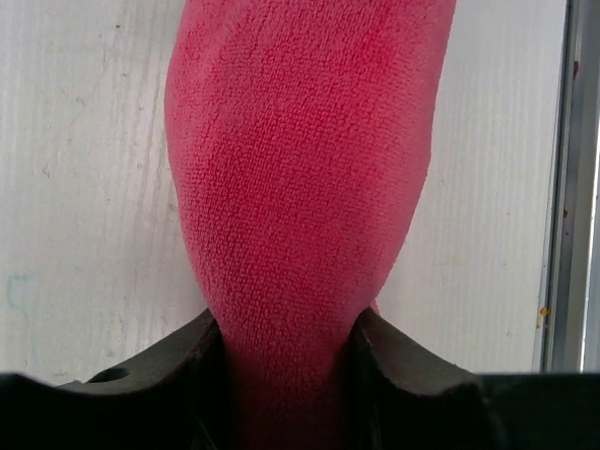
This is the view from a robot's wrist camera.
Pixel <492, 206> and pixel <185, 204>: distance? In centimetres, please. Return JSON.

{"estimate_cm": 14.3}

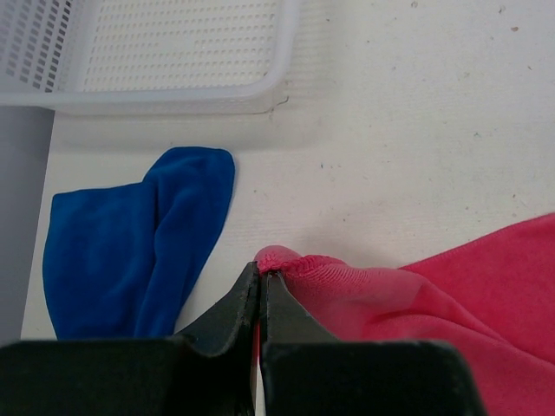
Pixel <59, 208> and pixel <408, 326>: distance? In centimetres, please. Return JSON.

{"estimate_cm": 36.5}

